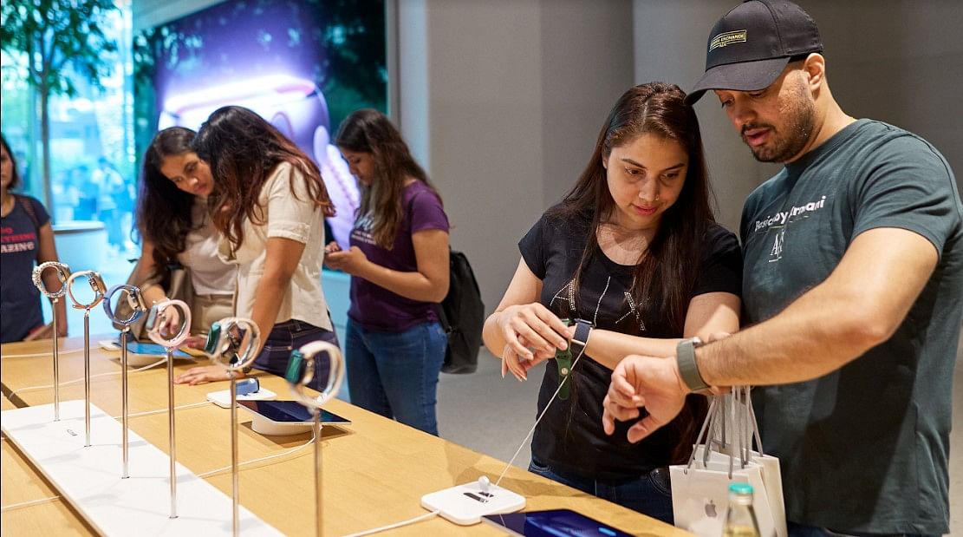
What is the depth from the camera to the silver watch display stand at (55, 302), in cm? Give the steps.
Opposite edges: (54, 260), (54, 421)
Physical size across the line of sight ~ 39.0 cm
Size in pixels = 421 - 260 = 161 px
Focal length ~ 860 px
Depth = focal length * physical size / size in pixels = 860 * 39.0 / 161 = 208.3 cm
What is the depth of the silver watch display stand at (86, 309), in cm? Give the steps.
Opposite edges: (85, 270), (85, 447)
Physical size across the line of sight ~ 38.1 cm
Size in pixels = 447 - 270 = 177 px
Depth = focal length * physical size / size in pixels = 860 * 38.1 / 177 = 185.1 cm
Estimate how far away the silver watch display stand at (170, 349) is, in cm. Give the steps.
Opposite edges: (170, 299), (170, 517)
Physical size across the line of sight ~ 36.7 cm
Size in pixels = 517 - 299 = 218 px
Depth = focal length * physical size / size in pixels = 860 * 36.7 / 218 = 144.8 cm
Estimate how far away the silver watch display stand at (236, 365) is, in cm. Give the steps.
Opposite edges: (255, 324), (232, 536)
Physical size across the line of sight ~ 31.9 cm
Size in pixels = sqrt((255 - 232)**2 + (536 - 324)**2) = 213 px
Depth = focal length * physical size / size in pixels = 860 * 31.9 / 213 = 128.8 cm
